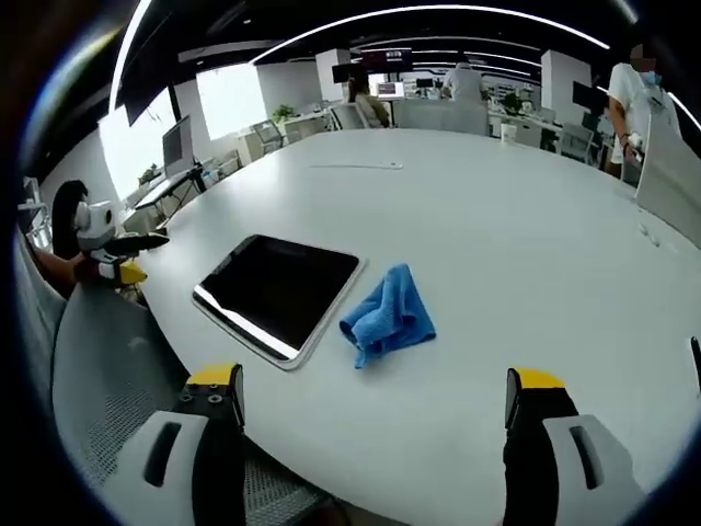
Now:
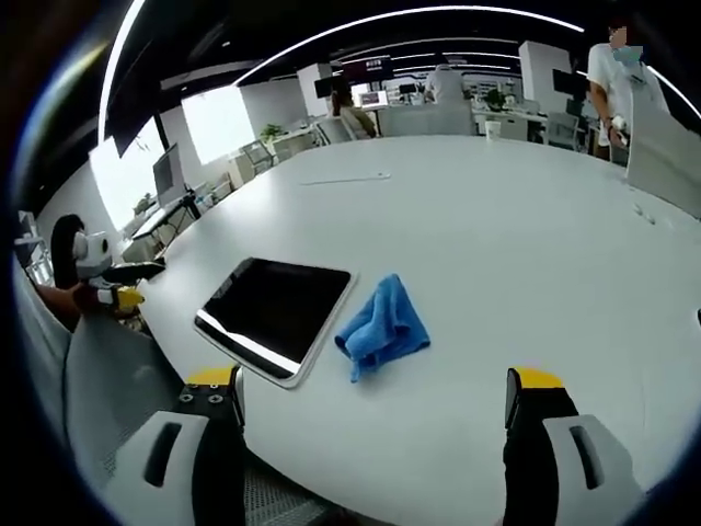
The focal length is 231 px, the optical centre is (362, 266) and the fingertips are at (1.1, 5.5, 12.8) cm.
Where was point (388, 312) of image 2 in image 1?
[397, 300]
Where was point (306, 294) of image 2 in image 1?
[308, 276]
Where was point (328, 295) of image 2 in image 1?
[334, 279]
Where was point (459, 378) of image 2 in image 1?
[462, 374]
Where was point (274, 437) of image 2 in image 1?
[270, 421]
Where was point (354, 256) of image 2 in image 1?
[362, 242]
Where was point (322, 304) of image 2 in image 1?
[327, 287]
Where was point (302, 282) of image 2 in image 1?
[305, 264]
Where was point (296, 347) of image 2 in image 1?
[294, 330]
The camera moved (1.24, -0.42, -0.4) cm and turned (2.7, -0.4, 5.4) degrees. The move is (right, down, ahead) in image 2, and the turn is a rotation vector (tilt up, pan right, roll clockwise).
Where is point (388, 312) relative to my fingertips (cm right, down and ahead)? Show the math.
Same point in image 1: (397, 300)
Lens distortion: small
Without the rotation = (397, 300) rotated by (-2.7, 0.4, -5.4) degrees = (403, 308)
Shift in x = 403 - 388 = 15 px
Pixels from centre = 403 - 362 = 41 px
Depth = (focal length · move right - pixels from centre · move ahead) / shift = (231 · 1.24 - 41 · (-0.4)) / 15 = (286.44 - (-16.4)) / 15 = 302.84 / 15 = 20.2 cm
Right of the camera = (x - centre x) · depth / focal length = (388 - 362) · 20.2 / 231 = 2.3 cm
Down from the camera = (y - centre y) · depth / focal length = (312 - 266) · 20.2 / 231 = 4.0 cm
Offset = (right, down, depth) - fingertips = (2.3, 4.0, 20.2) - (1.1, 5.5, 12.8) = (1.2, -1.5, 7.4) cm
Between the fingers? no
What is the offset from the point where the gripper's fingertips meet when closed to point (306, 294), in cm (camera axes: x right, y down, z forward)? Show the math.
Same point in image 1: (308, 276)
Lens distortion: small
Without the rotation = (308, 276) rotated by (-2.7, 0.4, -5.4) degrees = (311, 292)
Shift in x = 311 - 306 = 5 px, too small to triangulate
Estimated depth ≈ 27.8 cm
Right of the camera ≈ -7.0 cm
Down from the camera ≈ 3.5 cm
Offset = (right, down, depth) - fingertips = (-7.0, 3.5, 27.8) - (1.1, 5.5, 12.8) = (-8.1, -2.0, 15.0) cm
Between the fingers? no
